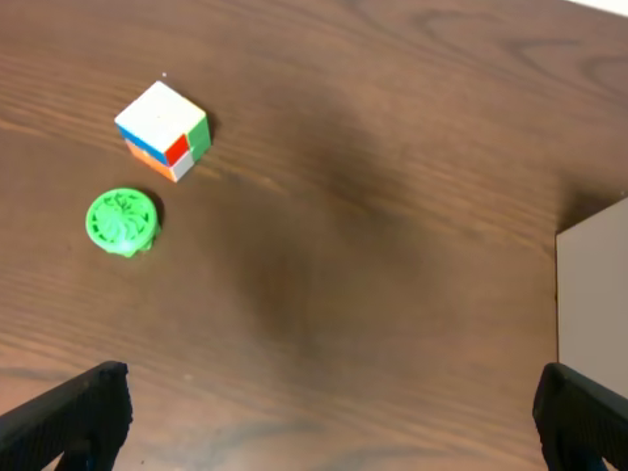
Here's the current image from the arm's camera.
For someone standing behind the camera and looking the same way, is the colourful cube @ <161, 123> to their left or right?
left
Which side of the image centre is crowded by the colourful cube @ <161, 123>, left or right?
left
